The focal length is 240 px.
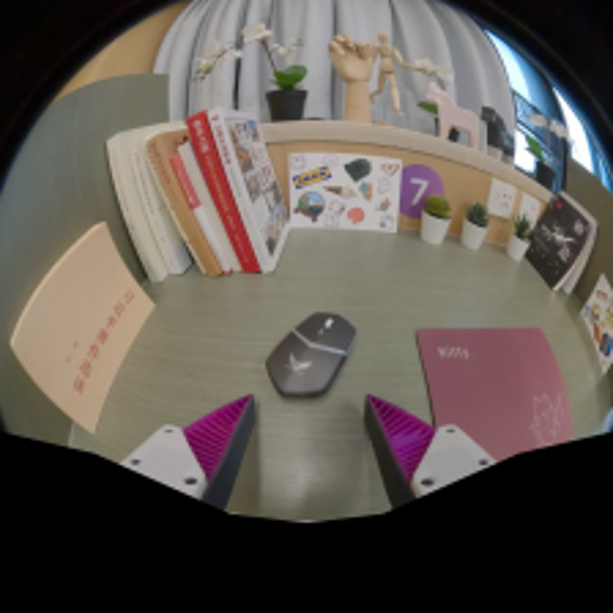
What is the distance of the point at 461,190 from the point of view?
0.38m

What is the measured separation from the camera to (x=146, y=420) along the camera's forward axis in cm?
18.0

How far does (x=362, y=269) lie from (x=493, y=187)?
0.39 meters

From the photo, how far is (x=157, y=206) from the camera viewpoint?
27.5cm

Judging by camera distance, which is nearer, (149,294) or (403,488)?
(403,488)

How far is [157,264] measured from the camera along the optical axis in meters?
0.33

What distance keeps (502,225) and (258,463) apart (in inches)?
25.78

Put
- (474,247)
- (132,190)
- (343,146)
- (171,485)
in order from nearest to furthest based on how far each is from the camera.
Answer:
(171,485)
(132,190)
(343,146)
(474,247)

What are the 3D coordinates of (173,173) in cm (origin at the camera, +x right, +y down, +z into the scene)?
(-17.1, -16.9, 23.6)

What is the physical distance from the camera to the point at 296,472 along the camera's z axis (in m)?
0.16

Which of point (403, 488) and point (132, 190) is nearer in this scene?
point (403, 488)

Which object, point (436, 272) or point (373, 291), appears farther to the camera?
point (436, 272)

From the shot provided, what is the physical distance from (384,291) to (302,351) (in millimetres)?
160

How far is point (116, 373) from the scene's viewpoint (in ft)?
0.71

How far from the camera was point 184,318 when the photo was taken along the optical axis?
11.17 inches

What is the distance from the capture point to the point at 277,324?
274mm

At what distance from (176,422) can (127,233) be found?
29.3 cm

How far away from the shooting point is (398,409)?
0.422 feet

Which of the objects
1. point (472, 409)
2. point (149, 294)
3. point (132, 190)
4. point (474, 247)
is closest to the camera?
point (472, 409)

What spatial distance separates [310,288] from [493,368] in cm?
25.9

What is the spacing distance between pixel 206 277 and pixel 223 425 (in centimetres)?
28.1

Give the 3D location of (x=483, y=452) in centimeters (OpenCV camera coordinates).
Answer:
(7.4, 6.2, 6.3)

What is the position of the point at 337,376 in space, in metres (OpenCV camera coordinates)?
(0.030, 0.068, 0.222)
